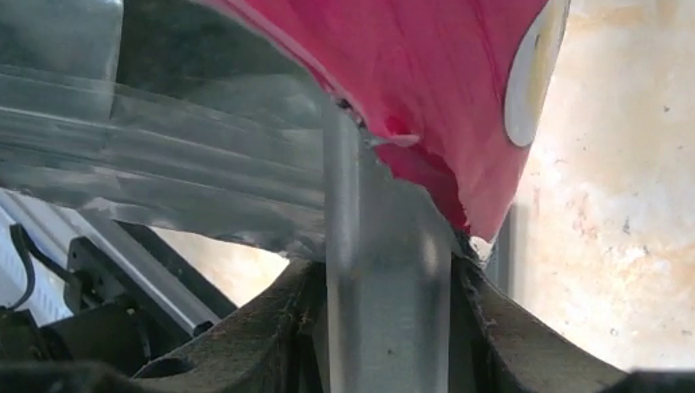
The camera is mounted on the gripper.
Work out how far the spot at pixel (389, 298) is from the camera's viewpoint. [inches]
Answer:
4.4 inches
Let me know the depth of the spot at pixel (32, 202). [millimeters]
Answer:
550 millimeters
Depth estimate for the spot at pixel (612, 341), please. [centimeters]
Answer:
23.9 centimeters
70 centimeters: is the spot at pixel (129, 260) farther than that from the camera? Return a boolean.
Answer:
false
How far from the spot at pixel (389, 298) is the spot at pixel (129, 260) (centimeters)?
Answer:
39.9 centimeters
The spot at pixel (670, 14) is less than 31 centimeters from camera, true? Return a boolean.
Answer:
true
